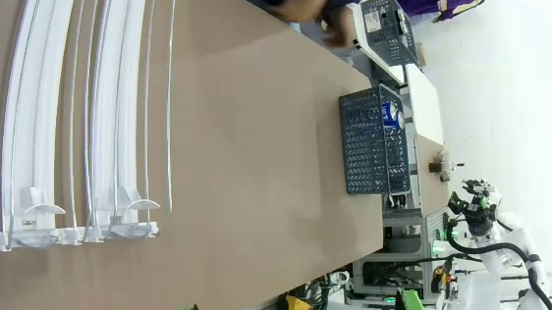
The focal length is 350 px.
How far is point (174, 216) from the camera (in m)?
0.49
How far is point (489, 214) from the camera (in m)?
0.90
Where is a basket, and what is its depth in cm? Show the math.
Location: (374, 147)
Endpoints: (369, 88), (378, 192)
Size in the image = sqrt((378 - 369)**2 + (192 - 88)**2) = 104 px
Actual size ~ 27.8 cm
Depth = focal length * actual size / size in the image = 350 * 27.8 / 104 = 93.6 cm
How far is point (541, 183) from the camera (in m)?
3.45
